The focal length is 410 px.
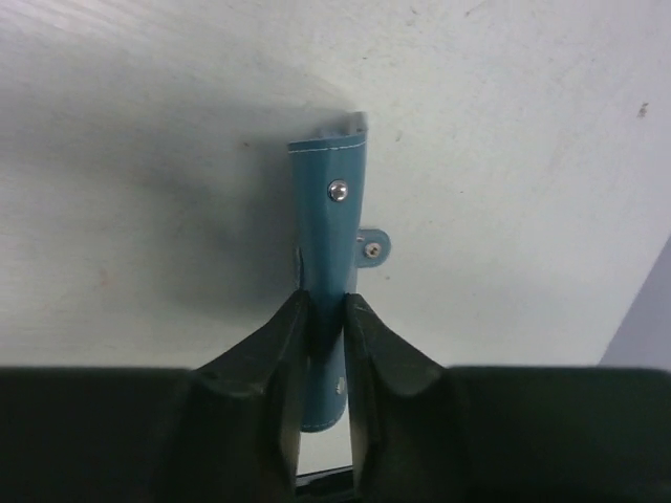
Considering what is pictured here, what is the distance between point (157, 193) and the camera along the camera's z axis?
16.2 centimetres

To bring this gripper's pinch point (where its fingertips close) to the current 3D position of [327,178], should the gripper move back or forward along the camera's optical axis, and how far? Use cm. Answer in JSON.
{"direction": "back", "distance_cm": 2.7}

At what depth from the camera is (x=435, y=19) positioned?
19.5 centimetres

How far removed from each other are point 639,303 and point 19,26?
1.873 feet

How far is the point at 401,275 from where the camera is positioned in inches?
9.79

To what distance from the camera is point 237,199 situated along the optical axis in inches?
7.06

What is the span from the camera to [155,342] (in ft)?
0.604

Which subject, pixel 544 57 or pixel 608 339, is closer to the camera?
pixel 544 57

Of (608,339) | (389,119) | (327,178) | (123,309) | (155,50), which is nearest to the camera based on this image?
(327,178)

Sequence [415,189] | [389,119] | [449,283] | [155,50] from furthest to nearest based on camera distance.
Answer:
[449,283] > [415,189] > [389,119] > [155,50]

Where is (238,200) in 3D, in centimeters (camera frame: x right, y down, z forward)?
(-4.1, -2.2, 18.0)

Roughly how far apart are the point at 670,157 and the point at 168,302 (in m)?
0.438

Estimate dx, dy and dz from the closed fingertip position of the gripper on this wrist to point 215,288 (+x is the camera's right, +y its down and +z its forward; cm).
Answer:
(-5.1, -0.1, 4.0)

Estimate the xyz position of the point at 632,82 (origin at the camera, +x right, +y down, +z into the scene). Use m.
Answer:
(0.218, -0.122, 0.297)

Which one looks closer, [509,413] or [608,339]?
[509,413]

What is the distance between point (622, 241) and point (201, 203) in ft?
1.274

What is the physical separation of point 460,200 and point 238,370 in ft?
0.672

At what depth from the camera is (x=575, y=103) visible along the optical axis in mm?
272

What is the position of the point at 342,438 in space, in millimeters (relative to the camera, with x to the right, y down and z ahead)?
(6, 128, 278)

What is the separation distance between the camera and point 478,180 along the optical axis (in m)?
0.252

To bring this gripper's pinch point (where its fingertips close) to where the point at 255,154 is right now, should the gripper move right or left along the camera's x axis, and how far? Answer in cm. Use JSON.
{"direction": "left", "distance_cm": 3.0}

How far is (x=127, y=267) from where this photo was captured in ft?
0.545

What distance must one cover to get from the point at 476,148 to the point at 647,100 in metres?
0.185

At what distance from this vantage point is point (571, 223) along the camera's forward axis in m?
0.326

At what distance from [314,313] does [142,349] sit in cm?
9.4

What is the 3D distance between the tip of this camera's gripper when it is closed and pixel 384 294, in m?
0.104
